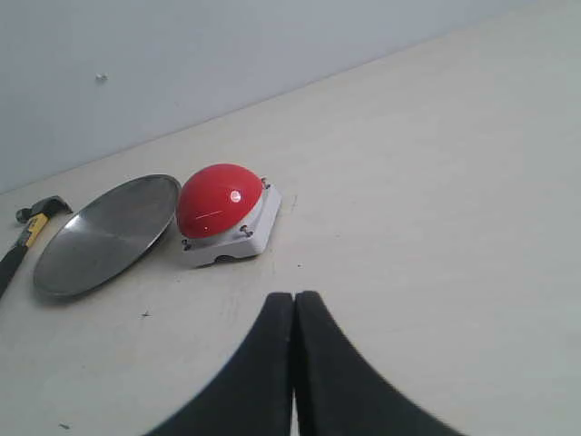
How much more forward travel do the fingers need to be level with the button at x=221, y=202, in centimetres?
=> roughly 28.1 centimetres
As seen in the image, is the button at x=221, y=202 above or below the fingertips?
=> above
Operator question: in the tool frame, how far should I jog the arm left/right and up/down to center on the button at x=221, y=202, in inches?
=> left 2.4 inches, then down 2.7 inches
